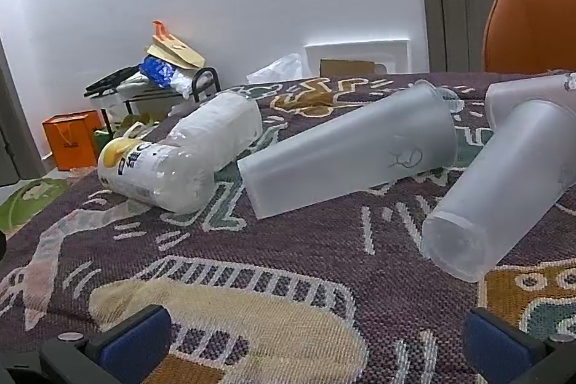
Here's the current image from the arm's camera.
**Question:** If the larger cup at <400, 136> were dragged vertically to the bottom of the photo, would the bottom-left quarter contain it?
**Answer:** No.

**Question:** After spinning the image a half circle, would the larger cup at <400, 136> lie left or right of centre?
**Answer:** Left.

